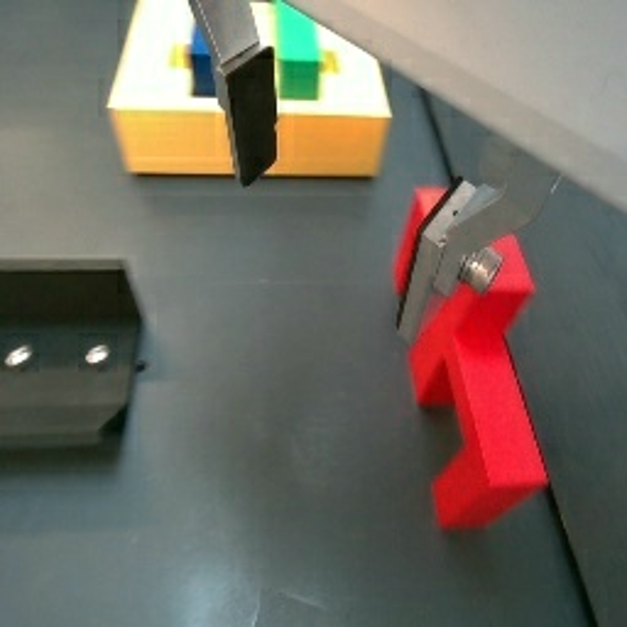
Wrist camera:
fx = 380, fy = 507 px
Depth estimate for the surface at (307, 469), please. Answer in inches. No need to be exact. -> 10in
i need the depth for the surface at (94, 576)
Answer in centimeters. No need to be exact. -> 21cm
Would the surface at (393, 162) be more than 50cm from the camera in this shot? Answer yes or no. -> No
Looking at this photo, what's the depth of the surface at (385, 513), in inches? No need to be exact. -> 9in
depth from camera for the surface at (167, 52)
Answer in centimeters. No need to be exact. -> 35cm
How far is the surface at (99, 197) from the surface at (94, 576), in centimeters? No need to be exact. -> 23cm
